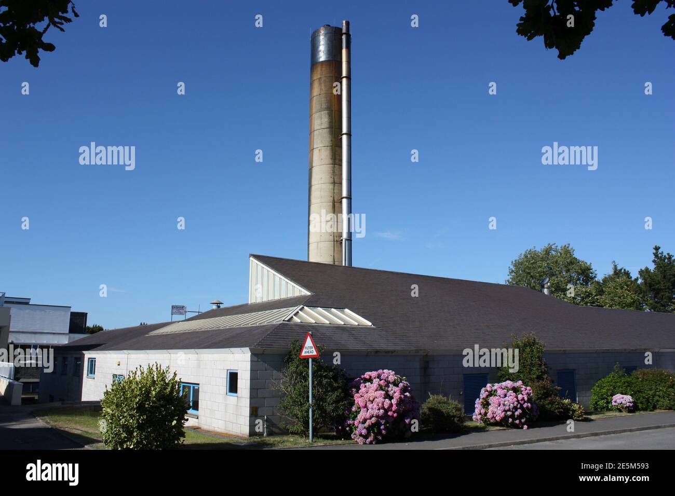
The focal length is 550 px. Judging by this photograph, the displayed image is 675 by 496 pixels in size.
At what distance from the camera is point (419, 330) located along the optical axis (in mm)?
24562

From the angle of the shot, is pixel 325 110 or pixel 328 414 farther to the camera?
pixel 325 110

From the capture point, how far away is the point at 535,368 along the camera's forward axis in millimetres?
23375

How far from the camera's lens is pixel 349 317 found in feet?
77.6

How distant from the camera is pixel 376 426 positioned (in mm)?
16547

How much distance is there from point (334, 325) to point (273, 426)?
5.22 metres

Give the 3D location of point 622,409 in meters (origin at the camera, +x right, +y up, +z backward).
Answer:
(13.81, -7.84, -26.61)

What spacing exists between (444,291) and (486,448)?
1758 centimetres

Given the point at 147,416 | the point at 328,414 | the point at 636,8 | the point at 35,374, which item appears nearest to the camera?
the point at 636,8

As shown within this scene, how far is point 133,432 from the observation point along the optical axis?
13570 mm

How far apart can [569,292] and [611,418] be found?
1709 inches

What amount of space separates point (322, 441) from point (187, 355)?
26.6ft

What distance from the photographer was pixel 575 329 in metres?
31.8

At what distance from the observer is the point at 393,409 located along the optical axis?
16.7 m

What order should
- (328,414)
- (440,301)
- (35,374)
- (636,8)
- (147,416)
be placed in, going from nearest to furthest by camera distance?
1. (636,8)
2. (147,416)
3. (328,414)
4. (440,301)
5. (35,374)

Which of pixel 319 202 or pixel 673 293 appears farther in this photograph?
pixel 673 293

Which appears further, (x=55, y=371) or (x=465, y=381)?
(x=55, y=371)

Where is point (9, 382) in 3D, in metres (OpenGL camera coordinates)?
(-18.14, -7.45, -30.36)

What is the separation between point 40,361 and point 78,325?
87.3 feet

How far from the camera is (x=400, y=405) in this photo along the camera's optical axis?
1700 cm

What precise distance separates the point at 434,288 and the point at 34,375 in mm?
45931

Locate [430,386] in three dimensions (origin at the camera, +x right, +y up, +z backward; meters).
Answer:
(3.77, -5.61, -22.17)

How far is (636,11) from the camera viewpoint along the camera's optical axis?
5508 mm
